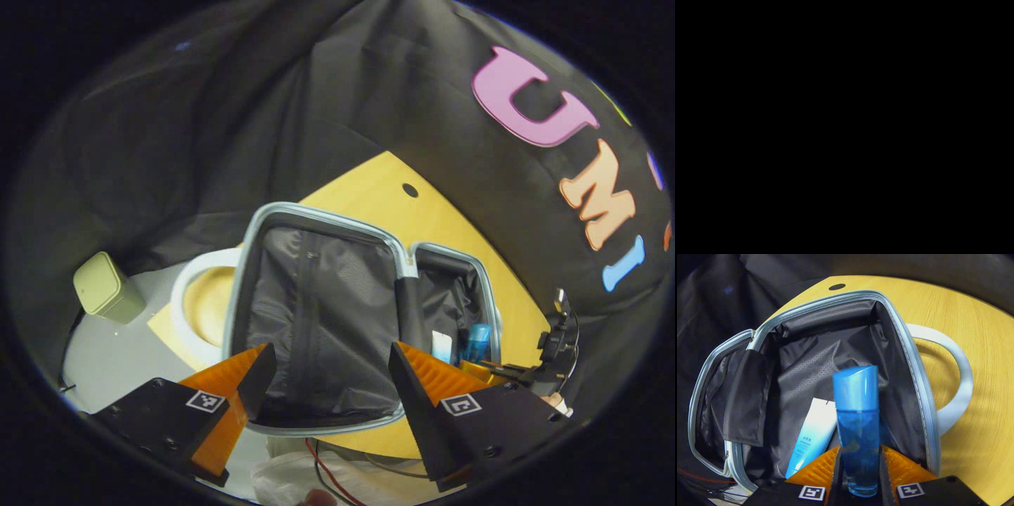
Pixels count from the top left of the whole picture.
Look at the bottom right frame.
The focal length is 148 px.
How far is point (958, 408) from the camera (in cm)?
11.7
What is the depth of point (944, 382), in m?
0.21
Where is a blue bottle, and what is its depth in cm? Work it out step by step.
Pixel: (856, 423)
Opposite edges: (838, 433), (879, 431)
Size in pixels = sqrt((879 - 838)^2 + (433 - 431)^2) = 41 px
Actual size: about 3.2 cm
Depth = focal length * actual size / size in pixels = 148 * 3.2 / 41 = 11.6 cm
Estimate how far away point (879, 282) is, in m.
0.36
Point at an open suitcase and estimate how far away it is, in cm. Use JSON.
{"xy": [914, 354], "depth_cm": 12.9}
